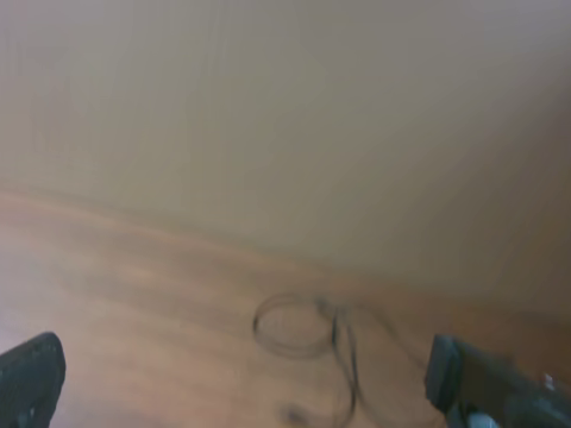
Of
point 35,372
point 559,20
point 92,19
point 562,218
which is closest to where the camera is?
point 35,372

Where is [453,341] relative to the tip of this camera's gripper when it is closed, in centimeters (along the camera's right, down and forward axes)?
(4.7, -0.5, -0.2)

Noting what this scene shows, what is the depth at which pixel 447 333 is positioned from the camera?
62.9 centimetres

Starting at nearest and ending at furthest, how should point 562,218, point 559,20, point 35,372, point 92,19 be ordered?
point 35,372 → point 559,20 → point 92,19 → point 562,218

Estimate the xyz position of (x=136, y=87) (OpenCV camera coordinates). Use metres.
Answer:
(-0.263, -0.223, 0.656)

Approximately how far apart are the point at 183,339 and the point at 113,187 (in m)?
0.39

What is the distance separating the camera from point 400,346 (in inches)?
22.75

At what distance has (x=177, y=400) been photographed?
0.42 meters

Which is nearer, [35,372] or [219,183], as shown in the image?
[35,372]

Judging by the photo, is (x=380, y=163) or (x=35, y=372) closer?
(x=35, y=372)

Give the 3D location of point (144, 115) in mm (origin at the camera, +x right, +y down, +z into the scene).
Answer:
(-255, -177, 675)

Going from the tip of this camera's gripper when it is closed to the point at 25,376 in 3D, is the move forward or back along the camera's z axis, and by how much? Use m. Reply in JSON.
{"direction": "back", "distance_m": 0.021}

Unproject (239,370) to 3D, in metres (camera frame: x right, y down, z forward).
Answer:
(-0.057, 0.193, 0.473)

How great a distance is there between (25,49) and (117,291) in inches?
18.78

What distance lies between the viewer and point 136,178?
0.73 m

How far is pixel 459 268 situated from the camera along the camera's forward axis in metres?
0.72

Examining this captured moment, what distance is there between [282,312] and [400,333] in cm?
18.3

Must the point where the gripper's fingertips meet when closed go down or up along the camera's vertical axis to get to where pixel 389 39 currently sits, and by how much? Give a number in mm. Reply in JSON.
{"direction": "up", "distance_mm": 294}

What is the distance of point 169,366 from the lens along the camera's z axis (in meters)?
0.46

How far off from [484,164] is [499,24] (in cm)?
20.4

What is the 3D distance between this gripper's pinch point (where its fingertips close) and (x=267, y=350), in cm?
44.6

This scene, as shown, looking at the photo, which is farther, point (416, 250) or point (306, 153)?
point (416, 250)

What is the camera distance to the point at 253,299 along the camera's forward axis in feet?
1.99

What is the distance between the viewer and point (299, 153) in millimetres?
670

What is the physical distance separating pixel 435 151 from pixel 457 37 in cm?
16.9

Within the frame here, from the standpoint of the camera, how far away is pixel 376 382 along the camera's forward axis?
19.89 inches

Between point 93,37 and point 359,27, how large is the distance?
442mm
